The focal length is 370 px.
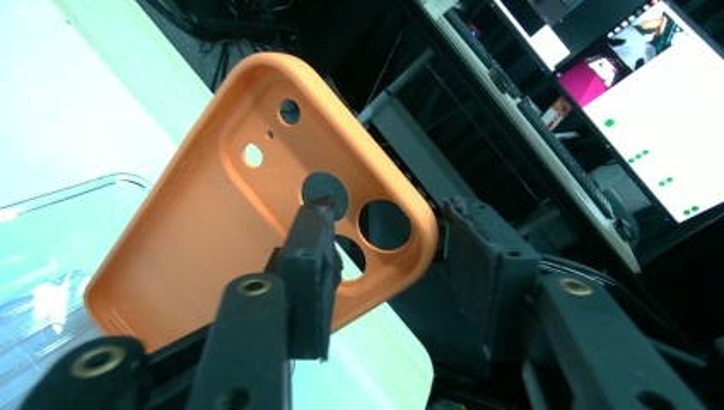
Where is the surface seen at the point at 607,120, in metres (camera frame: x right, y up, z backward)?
(0.799, 0.272, -1.198)

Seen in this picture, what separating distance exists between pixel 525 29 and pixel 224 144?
55.07 inches

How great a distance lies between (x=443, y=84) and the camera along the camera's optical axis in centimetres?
155.4

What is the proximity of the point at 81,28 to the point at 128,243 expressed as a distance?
25.7 centimetres

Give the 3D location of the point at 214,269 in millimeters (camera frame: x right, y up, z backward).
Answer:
(-51, -22, -127)

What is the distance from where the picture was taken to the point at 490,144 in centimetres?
168.0

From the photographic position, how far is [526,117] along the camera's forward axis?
112.2cm

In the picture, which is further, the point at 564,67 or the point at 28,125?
the point at 564,67

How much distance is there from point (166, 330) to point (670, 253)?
1264 mm

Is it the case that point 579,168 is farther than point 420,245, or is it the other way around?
point 579,168

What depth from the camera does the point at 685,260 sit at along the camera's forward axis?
101.2 centimetres

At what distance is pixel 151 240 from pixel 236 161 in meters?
0.055

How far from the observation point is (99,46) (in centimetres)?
29.1

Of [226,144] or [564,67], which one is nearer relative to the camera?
[226,144]

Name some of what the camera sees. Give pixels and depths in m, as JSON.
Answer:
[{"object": "tray", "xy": [52, 222], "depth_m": 0.181}, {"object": "lit monitor", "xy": [648, 110], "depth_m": 1.141}, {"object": "case", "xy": [239, 231], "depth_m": 0.113}]

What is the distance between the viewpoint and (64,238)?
0.181 meters

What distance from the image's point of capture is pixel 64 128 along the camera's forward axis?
0.697ft

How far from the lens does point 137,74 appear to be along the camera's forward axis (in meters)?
0.303
